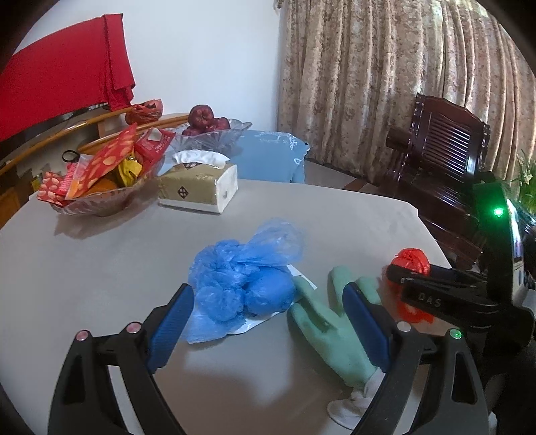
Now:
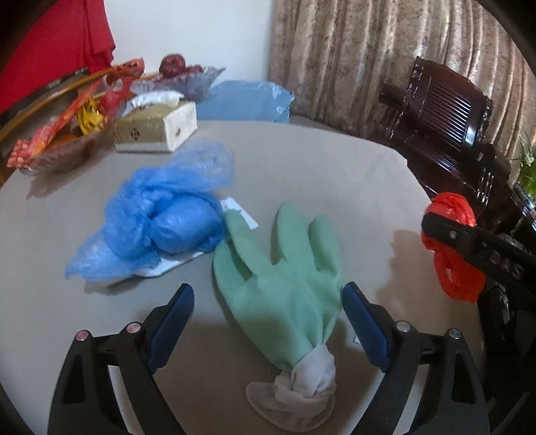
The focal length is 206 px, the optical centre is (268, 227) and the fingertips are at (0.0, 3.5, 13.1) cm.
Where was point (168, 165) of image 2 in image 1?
[251, 242]
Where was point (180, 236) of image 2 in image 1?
[272, 303]
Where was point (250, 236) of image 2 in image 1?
[318, 298]
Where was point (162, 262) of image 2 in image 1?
[247, 322]
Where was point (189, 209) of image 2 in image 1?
[276, 281]
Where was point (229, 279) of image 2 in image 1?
[313, 332]
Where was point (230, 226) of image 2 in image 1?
[306, 292]
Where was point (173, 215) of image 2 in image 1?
[265, 287]
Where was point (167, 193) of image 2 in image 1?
[256, 268]
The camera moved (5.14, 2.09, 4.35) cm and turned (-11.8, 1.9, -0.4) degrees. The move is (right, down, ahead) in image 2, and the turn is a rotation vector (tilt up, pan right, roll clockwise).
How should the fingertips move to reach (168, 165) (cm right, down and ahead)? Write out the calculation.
Match in image 1: (251, 242)
Lens distortion: too large to triangulate
Depth by eye: about 13.0 cm
Right of the camera: about -7.1 cm
Down from the camera: about -4.4 cm
Offset = (right, down, depth) - fingertips = (-7.1, -4.4, 13.0) - (0.0, 3.5, 13.1) = (-7.1, -7.9, -0.1) cm
Between the fingers? no
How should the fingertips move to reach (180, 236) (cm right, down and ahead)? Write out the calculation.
Match in image 1: (272, 303)
Lens distortion: small
With the camera's turn undone = (272, 303) rotated by (11.8, -1.9, 0.4) degrees = (265, 258)
Shift in x = 265 - 180 = 85 px
Pixels from centre = 265 - 268 = -3 px
Depth = (focal length * move right - pixels from centre * move ahead) / shift = (206 * 5.14 - (-3) * 4.35) / 85 = (1058.84 - (-13.05)) / 85 = 1071.89 / 85 = 12.6 cm
Right of the camera: about -5.8 cm
Down from the camera: about 0.6 cm
Offset = (right, down, depth) - fingertips = (-5.8, 0.6, 12.6) - (0.0, 3.5, 13.1) = (-5.8, -2.9, -0.5) cm
Between the fingers? no
